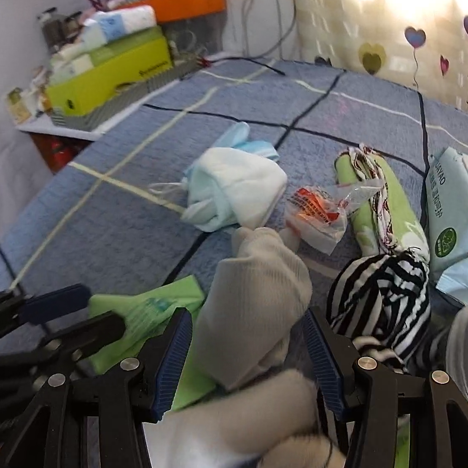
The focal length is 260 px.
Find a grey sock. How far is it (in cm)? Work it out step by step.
Location: (255, 289)
Opposite edges: (209, 290), (290, 329)
Span in the image = √((290 - 209)² + (329 - 290)²) = 90 px
Real span ≈ 4.8 cm
Distance from the camera = focal length · real span / span in the image = 260 · 4.8 / 90 = 13.9 cm
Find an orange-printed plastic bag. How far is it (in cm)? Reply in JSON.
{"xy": [314, 213], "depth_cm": 16.1}
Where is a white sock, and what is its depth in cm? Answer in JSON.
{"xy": [247, 436], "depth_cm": 10.2}
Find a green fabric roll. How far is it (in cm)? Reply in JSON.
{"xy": [377, 208], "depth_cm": 15.8}
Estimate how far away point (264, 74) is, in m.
0.408
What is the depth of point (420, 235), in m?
0.155
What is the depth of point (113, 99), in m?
0.377
